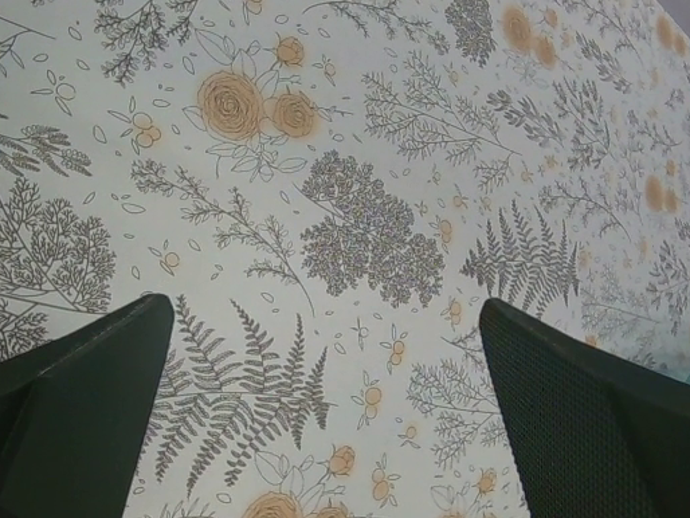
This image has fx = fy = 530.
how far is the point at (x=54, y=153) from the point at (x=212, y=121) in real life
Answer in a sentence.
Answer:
It's about 82 mm.
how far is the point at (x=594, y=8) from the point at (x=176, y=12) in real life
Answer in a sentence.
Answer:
It's about 442 mm.
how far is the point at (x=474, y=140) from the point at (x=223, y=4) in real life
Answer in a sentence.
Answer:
It's about 213 mm.
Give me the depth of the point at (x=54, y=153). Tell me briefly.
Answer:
About 236 mm.
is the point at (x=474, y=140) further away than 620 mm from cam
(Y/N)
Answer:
N
